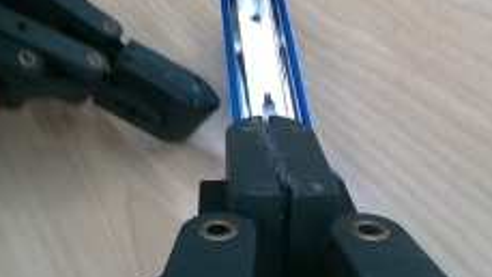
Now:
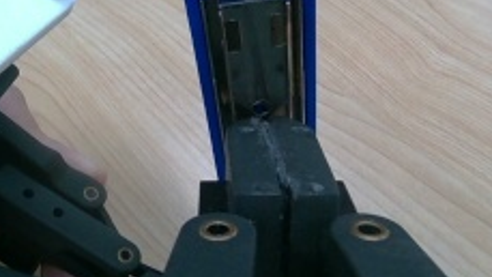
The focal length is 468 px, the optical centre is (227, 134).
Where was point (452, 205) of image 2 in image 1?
[472, 138]
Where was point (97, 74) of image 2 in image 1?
hidden
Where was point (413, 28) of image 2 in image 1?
out of view
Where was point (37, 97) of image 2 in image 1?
hidden
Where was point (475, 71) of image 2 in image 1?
out of view
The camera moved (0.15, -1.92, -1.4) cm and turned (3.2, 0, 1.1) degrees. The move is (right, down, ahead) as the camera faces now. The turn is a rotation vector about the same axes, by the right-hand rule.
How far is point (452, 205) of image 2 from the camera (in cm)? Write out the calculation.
In image 1: (472, 138)
Lens distortion: small
Corrected for the turn = (472, 138) rotated by (-3.2, 0, -1.1) degrees = (473, 159)
Disparity in y = 159 - 205 = -46 px
Pixels from centre = 159 - 134 = 25 px
Depth = (focal length · move down - pixels from centre · move ahead) / disparity = (468 · (-1.92) - 25 · (-1.4)) / (-46) = (-898.56 - (-35)) / (-46) = -863.56 / (-46) = 18.8 cm
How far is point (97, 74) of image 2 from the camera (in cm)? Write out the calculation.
In image 1: hidden, so can't triangulate
Depth ≈ 26.5 cm
